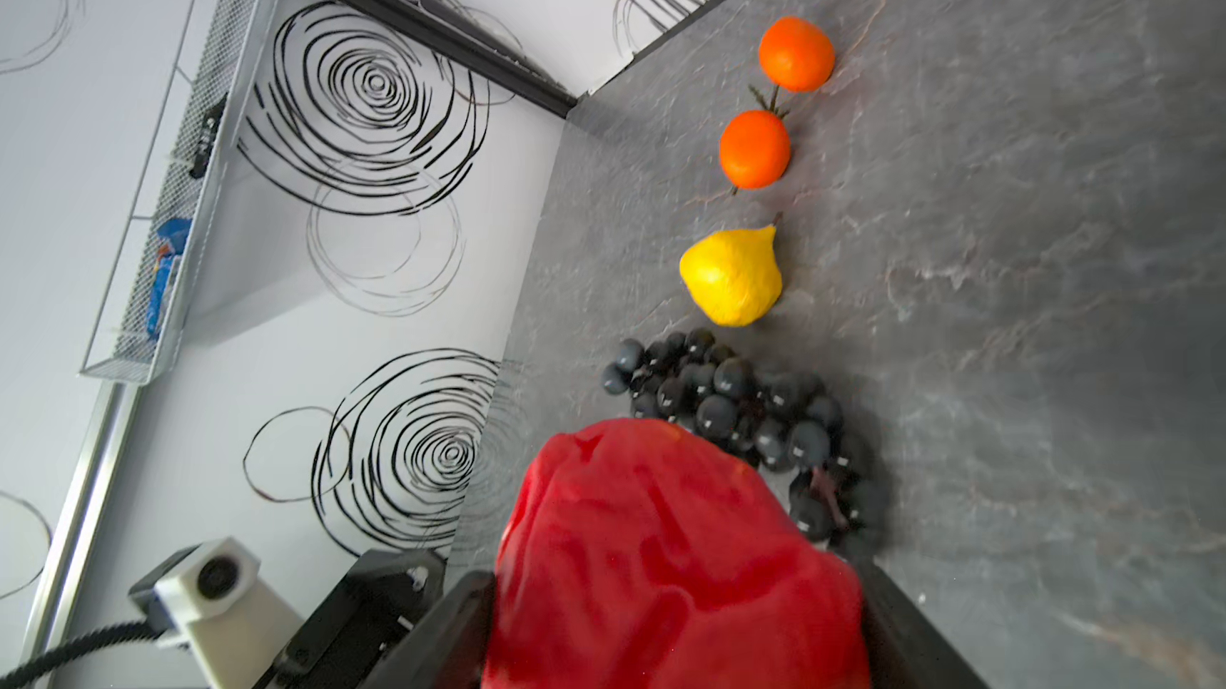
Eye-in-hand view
**What is the distance between the camera and the lemon?**
The camera is separated from the lemon by 251 mm.

**Teleop here, how wide is the lemon so I can set the jaws?**
The breadth of the lemon is about 52 mm.

